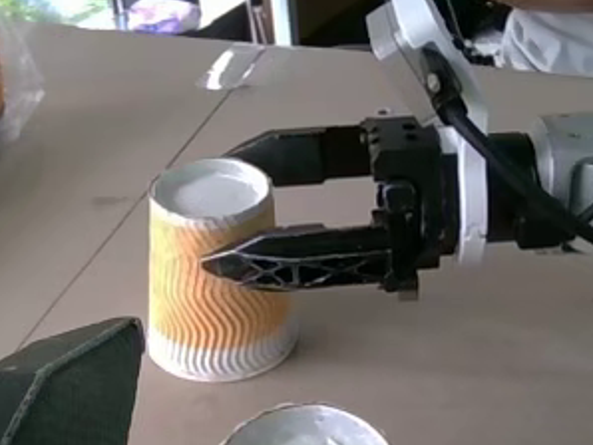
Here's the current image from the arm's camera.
More than 40 inches between the camera and the point at (x=14, y=255)? (yes/no)
no
More than 6 inches between the camera and the point at (x=182, y=225)? (yes/no)
yes
More than 11 inches between the camera and the point at (x=351, y=148)? (yes/no)
yes
